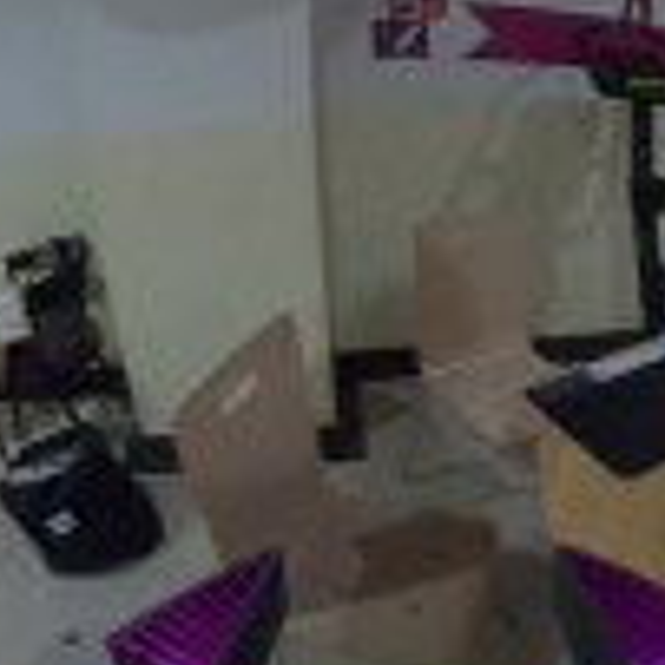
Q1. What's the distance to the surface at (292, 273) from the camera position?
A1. 171.5 cm

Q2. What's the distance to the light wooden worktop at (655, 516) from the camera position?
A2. 61.9 cm

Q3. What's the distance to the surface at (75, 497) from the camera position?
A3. 145.4 cm

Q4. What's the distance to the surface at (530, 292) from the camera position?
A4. 232.5 cm

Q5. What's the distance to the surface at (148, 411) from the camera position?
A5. 193.8 cm

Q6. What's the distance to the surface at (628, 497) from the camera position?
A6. 66.0 cm

